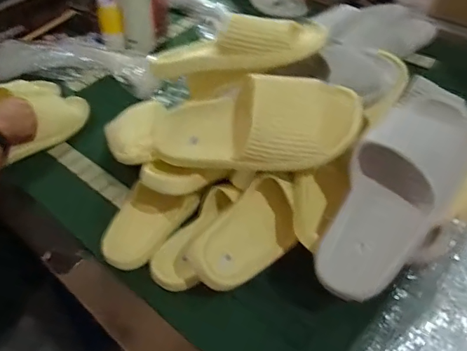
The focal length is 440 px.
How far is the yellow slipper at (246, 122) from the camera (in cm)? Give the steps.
Edge pixels: (162, 117), (359, 128)
Actual size across the line of sight ≈ 24.7 cm
Apparent size = √((359 − 162)² + (128 − 117)²) = 197 px
Depth = focal length × actual size ÷ apparent size = 440 × 24.7 ÷ 197 = 55.2 cm
